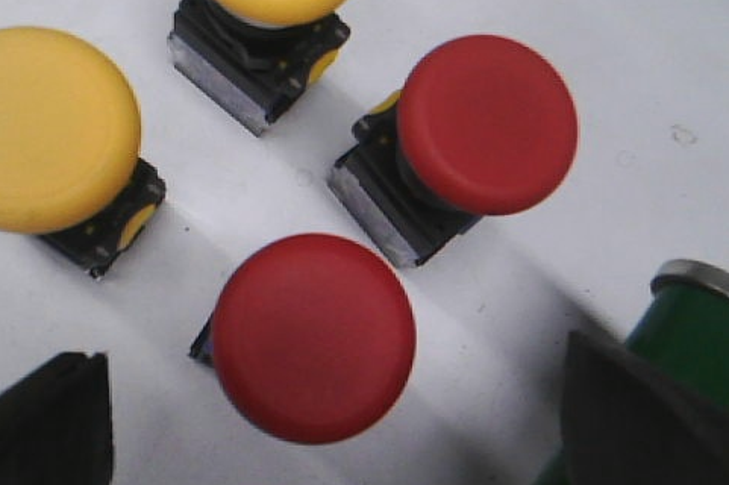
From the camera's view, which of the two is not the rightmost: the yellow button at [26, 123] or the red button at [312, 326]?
the yellow button
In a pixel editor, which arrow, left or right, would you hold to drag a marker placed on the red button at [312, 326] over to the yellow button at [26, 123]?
left
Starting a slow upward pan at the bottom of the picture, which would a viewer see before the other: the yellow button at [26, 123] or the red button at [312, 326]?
the red button
